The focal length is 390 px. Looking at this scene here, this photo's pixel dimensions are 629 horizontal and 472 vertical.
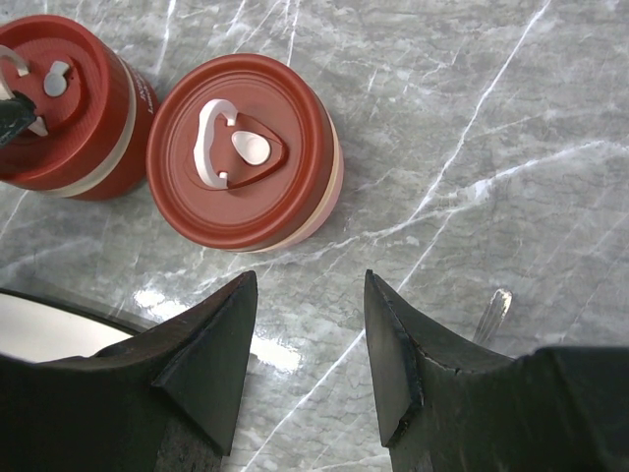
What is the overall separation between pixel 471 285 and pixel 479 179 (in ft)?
0.231

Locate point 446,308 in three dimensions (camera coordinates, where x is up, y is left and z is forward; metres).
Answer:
(-0.049, -0.082, 0.255)

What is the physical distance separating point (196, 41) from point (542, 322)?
1.063ft

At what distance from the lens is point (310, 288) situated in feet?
0.900

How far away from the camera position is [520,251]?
9.77 inches

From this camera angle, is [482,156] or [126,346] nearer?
[126,346]

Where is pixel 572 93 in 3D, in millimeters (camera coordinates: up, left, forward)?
(91, -162, 248)

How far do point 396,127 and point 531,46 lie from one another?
102 mm

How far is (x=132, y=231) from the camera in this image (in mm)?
306

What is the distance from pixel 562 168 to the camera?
0.246m

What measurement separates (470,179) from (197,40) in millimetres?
236

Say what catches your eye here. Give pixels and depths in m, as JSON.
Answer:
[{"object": "plate", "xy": [44, 328], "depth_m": 0.301}]

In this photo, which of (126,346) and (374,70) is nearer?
(126,346)

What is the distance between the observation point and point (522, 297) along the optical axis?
9.69 inches

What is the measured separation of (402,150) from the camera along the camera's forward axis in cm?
26.8

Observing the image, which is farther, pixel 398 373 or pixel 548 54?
pixel 548 54

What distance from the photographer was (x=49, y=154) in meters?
0.244

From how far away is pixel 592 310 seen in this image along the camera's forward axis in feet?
0.780
